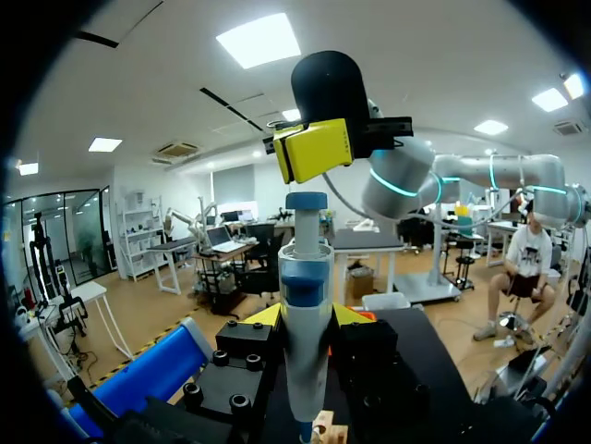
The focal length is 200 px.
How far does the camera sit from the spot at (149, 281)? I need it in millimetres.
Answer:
2936 millimetres
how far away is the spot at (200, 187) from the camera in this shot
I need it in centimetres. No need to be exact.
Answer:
560 centimetres
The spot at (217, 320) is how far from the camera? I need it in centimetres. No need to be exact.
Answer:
189 centimetres
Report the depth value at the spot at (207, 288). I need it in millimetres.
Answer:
2032 millimetres
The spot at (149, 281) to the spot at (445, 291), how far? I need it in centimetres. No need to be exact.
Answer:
494 centimetres
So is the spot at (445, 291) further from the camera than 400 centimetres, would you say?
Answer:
no
